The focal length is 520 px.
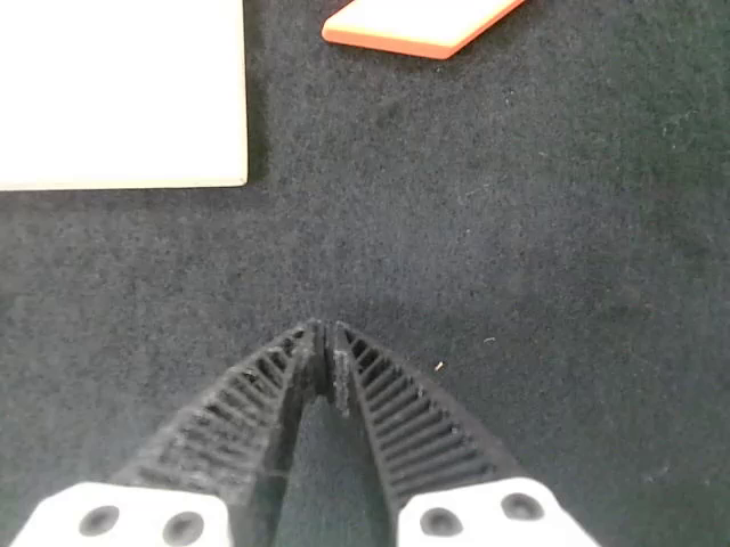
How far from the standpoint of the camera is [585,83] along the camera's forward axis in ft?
0.532

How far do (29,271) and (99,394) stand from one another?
1.60 inches

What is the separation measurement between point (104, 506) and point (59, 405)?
0.088 metres

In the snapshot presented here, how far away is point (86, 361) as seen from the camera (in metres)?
0.148

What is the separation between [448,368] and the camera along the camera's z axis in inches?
6.13

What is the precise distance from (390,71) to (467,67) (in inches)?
0.93

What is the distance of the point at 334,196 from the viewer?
0.155 metres

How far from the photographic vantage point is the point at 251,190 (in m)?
0.154

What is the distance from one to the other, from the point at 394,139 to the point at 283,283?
0.180 feet

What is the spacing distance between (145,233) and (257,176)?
0.119 feet

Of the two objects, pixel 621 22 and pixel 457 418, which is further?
pixel 621 22

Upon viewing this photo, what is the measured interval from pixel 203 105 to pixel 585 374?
13.9 centimetres

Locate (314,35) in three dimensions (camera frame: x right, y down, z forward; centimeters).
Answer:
(-1.3, -7.0, 15.7)

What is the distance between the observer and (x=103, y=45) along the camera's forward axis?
0.486 feet

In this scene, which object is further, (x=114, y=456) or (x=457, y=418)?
(x=114, y=456)

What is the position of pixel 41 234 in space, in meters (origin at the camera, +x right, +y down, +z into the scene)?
(-0.091, -0.009, 0.149)

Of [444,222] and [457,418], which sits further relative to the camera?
[444,222]

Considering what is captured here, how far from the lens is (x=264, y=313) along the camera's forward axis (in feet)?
0.500

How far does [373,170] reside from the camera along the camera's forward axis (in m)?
0.156

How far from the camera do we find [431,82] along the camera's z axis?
6.25 inches

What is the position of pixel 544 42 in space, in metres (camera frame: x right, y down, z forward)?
(0.058, -0.069, 0.162)
